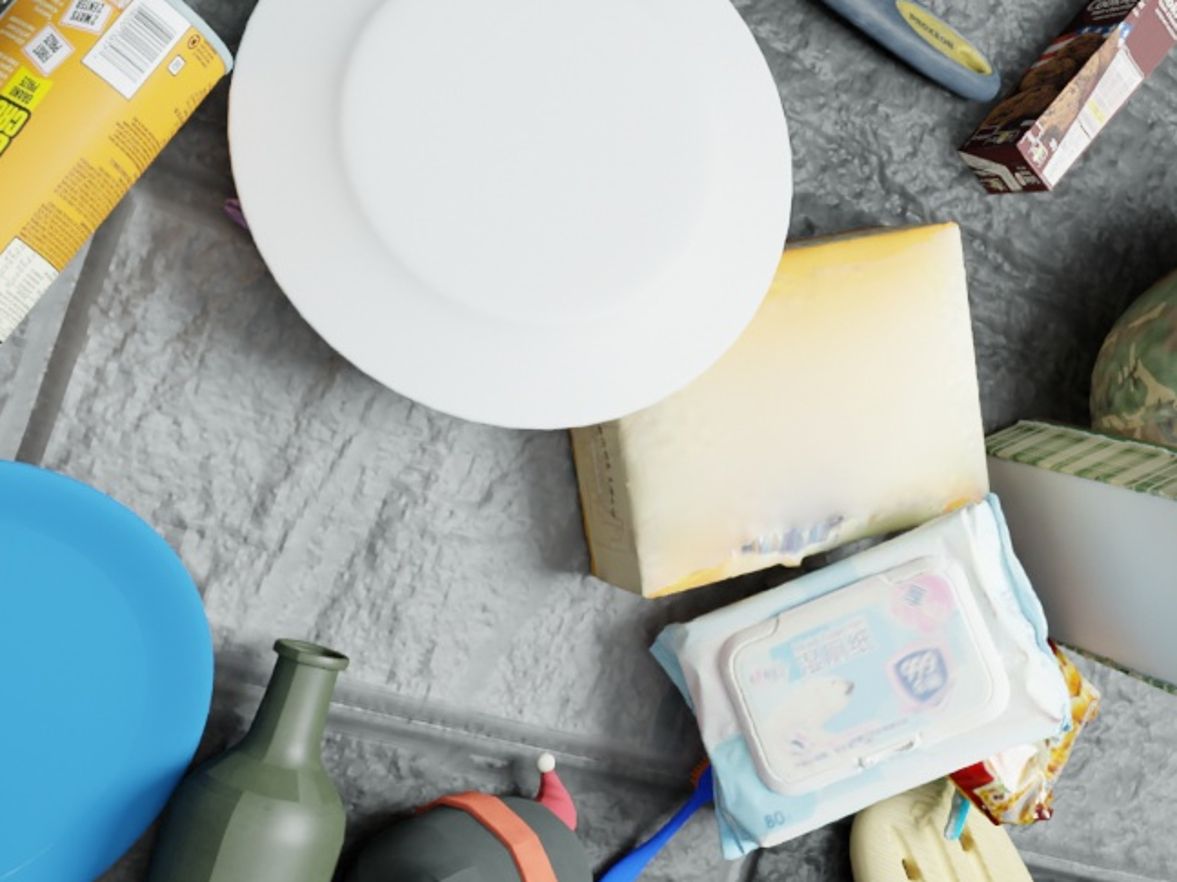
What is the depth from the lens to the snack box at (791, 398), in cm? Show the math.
Opposite edges: (572, 456), (976, 364)
Actual span across the line of sight ≈ 19.6 cm
Span in the image = √((976 - 572)² + (456 - 364)²) = 414 px
Focal length ≈ 1670 px
Depth = focal length · actual span / span in the image = 1670 · 19.6 / 414 = 79.1 cm
